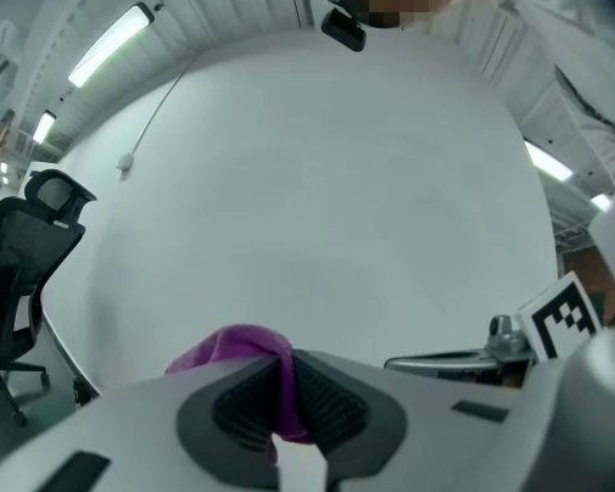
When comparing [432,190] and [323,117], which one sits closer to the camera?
[432,190]

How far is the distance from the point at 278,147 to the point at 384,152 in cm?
35.4

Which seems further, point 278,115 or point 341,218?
point 278,115

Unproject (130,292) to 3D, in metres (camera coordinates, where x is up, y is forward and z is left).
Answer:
(-0.173, 0.515, 0.688)

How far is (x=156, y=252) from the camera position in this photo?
21.50 inches

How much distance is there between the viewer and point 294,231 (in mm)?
514

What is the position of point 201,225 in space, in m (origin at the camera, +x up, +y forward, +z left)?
(0.072, 0.551, 0.351)

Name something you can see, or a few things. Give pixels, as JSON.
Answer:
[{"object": "cloth", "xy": [235, 347]}]

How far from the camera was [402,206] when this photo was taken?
0.499 m

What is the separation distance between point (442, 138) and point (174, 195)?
3.360 feet

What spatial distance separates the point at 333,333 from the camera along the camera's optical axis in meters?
0.431

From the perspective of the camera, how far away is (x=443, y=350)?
0.383 metres

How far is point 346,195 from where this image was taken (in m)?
0.527

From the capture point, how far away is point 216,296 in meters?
0.486

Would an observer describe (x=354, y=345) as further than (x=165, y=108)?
No

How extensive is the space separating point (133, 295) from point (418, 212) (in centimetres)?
102.6

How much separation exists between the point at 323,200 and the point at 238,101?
67.8 cm

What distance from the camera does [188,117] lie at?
2.397 feet
